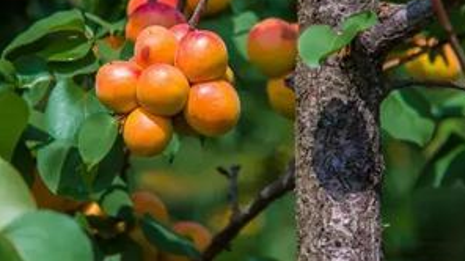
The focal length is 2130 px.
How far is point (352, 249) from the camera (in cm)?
148.4
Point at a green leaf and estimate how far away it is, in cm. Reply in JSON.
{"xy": [43, 257], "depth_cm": 125.6}
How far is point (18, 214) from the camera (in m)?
1.294
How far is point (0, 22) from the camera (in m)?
2.269
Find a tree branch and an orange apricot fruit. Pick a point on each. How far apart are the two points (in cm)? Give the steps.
Tree branch: pixel (244, 219), depth ~ 180.6 cm
Orange apricot fruit: pixel (274, 46), depth ~ 169.9 cm
Difference across the image ~ 14.6 cm
Depth difference = 180.6 - 169.9 = 10.7 cm
Distance = sqrt(difference across the image**2 + depth difference**2) = sqrt(14.6**2 + 10.7**2) = 18.1 cm
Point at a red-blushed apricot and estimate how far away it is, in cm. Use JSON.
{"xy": [151, 18], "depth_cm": 163.5}
